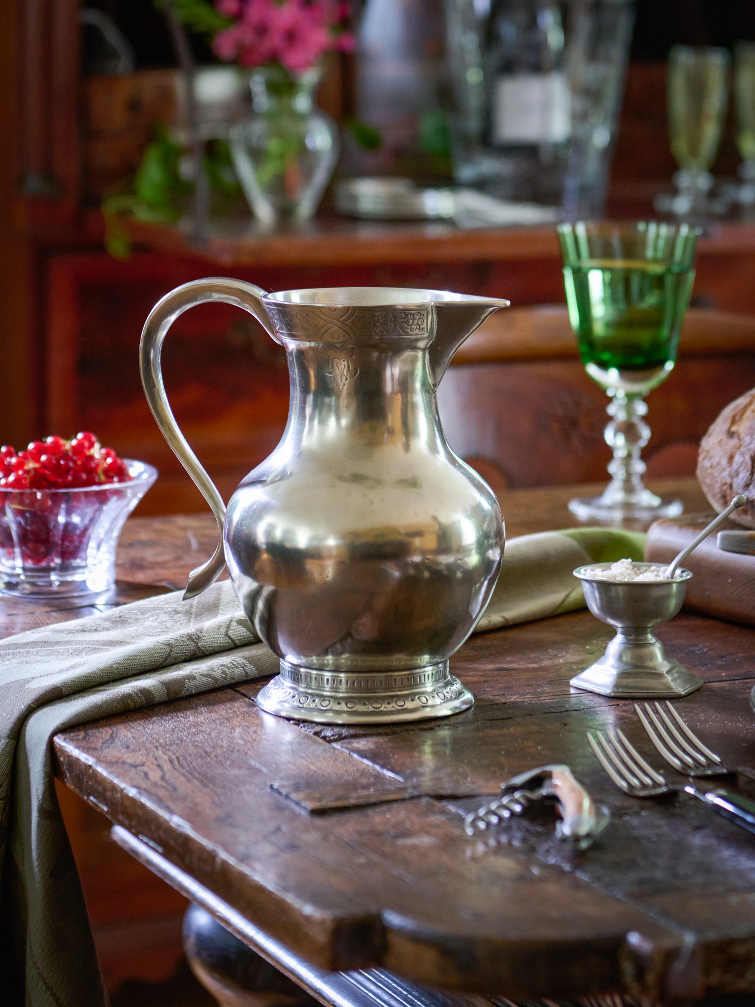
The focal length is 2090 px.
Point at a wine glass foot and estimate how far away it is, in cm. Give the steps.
Position in the image: (624, 509)
Endpoints: (569, 509), (682, 508)
Span in the image = √((682 - 569)² + (509 - 508)²) = 113 px
Physical span ≈ 7.4 cm
Distance = focal length × physical span / span in the image = 2090 × 7.4 / 113 = 136.9 cm
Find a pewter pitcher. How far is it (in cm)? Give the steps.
Position in the image: (352, 502)
Endpoints: (322, 291), (380, 720)
Span in the image = √((380 - 322)² + (720 - 291)²) = 433 px
Physical span ≈ 20.4 cm
Distance = focal length × physical span / span in the image = 2090 × 20.4 / 433 = 98.5 cm
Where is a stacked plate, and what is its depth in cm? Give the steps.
Position in the image: (434, 204)
Endpoints: (335, 194), (559, 217)
Span in the image = √((559 - 335)² + (217 - 194)²) = 225 px
Physical span ≈ 24.9 cm
Distance = focal length × physical span / span in the image = 2090 × 24.9 / 225 = 231.3 cm
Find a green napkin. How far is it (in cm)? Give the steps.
Position in the image: (553, 572)
Endpoints: (476, 628), (637, 532)
Span in the image = √((637 - 476)² + (628 - 532)²) = 187 px
Physical span ≈ 10.4 cm
Distance = focal length × physical span / span in the image = 2090 × 10.4 / 187 = 116.2 cm
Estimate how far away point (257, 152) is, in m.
2.23
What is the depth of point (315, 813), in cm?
90.2
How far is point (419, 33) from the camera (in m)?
2.60
